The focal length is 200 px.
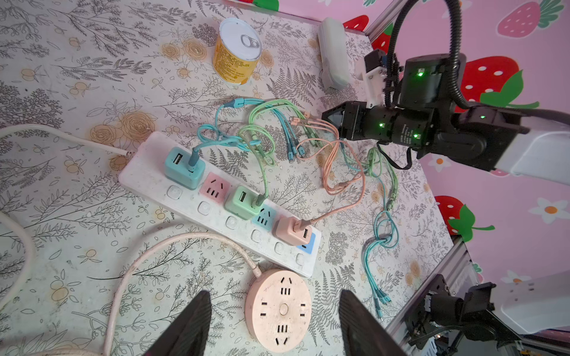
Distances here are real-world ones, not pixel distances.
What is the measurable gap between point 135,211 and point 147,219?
18 millimetres

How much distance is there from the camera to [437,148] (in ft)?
0.97

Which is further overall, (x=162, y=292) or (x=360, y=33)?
(x=360, y=33)

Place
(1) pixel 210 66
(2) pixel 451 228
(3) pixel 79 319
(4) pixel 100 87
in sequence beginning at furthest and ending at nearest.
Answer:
1. (2) pixel 451 228
2. (1) pixel 210 66
3. (4) pixel 100 87
4. (3) pixel 79 319

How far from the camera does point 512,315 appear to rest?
339 millimetres

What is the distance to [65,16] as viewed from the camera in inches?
10.75

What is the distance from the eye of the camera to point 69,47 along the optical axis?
0.27m

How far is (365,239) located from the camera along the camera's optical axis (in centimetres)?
44.9

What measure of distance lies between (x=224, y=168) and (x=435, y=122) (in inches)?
13.09

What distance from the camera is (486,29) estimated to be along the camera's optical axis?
1.682 feet

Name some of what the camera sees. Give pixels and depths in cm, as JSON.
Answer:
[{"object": "peach adapter", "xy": [292, 230], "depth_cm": 27.4}, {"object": "teal adapter", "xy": [183, 166], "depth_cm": 22.6}, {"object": "green adapter", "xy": [240, 201], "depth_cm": 24.9}, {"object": "round peach plastic socket disc", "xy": [282, 309], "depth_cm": 29.2}, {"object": "long white plastic power strip", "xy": [188, 200], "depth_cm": 26.4}]

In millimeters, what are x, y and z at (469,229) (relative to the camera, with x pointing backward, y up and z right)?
(-641, -128, 623)

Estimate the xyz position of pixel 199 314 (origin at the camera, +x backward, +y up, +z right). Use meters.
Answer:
(-0.078, -0.046, -0.030)

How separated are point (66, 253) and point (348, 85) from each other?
646 millimetres

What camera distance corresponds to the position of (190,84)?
0.34m

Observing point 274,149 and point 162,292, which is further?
point 274,149

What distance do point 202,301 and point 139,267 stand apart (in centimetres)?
21.9

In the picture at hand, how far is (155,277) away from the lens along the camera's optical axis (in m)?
0.25
